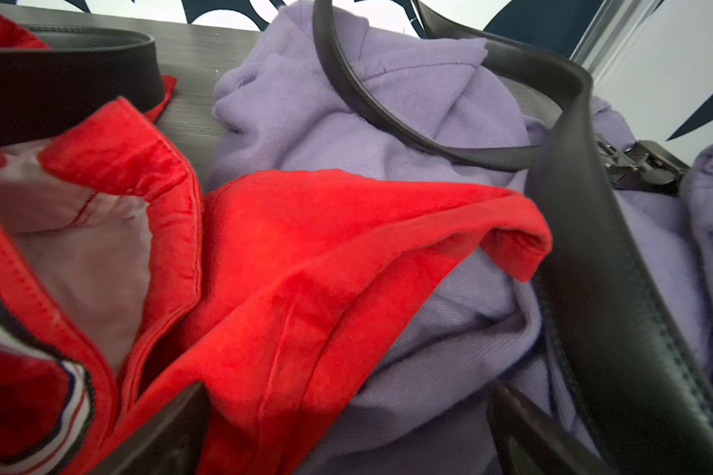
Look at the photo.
Depth reading at the black belt at (x=25, y=93)? [millimetres] Tell me briefly.
Answer: From the lens, the black belt at (x=25, y=93) is about 120mm away.
From the wrist camera, does the black belt at (x=25, y=93) show up left or right of the gripper? Tell me briefly.
Answer: The lateral correction needed for the black belt at (x=25, y=93) is to the left.
